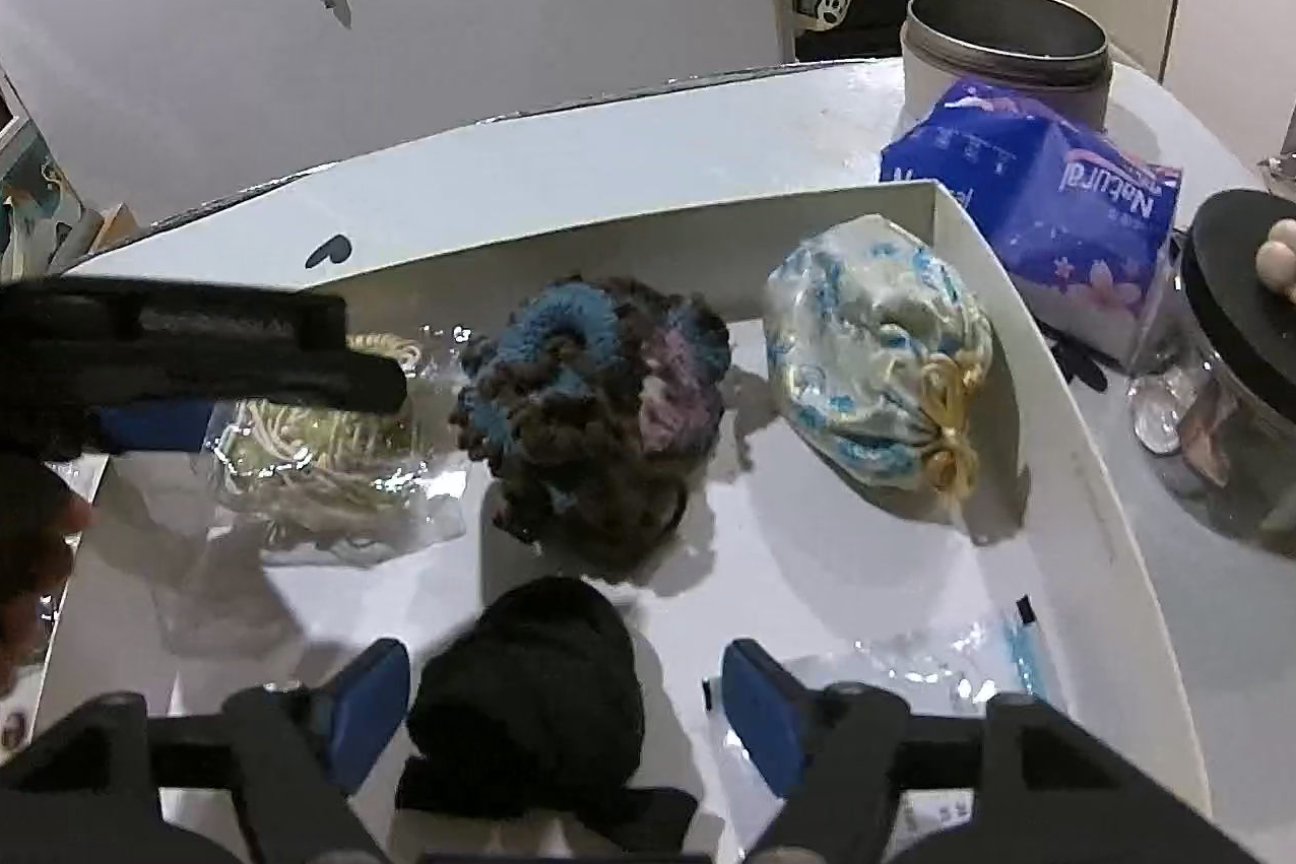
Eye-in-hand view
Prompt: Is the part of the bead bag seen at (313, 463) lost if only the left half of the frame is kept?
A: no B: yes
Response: A

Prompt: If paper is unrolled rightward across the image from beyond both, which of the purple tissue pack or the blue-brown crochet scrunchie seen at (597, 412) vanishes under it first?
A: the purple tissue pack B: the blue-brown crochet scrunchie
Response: B

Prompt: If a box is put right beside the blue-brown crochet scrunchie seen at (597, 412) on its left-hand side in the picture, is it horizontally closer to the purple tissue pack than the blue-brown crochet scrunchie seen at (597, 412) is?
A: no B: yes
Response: A

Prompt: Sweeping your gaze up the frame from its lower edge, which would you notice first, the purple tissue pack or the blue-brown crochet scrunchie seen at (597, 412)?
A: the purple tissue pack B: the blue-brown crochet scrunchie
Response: B

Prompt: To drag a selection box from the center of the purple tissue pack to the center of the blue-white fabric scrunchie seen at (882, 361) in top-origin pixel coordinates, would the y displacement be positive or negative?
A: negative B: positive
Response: B

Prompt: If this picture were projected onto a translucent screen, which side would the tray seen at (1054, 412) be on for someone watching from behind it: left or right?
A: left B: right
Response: A

